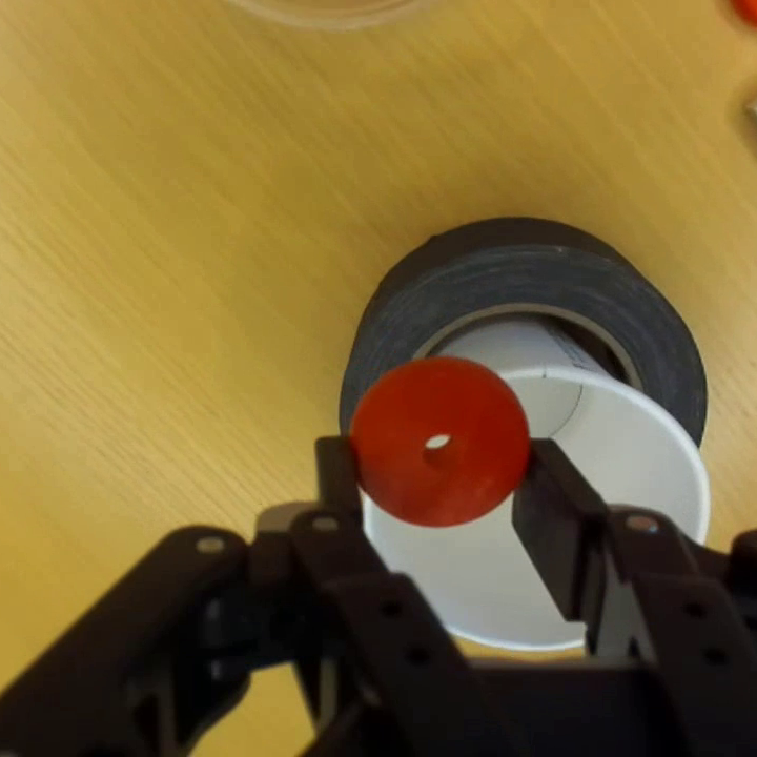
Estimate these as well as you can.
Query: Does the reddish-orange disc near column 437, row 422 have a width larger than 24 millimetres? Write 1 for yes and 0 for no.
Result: 1
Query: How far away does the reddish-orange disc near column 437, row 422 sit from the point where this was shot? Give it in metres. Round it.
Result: Around 0.15 metres
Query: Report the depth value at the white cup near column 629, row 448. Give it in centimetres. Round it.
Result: Around 24 centimetres
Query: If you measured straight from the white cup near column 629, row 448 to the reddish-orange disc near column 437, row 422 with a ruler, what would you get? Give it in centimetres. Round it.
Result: Around 12 centimetres
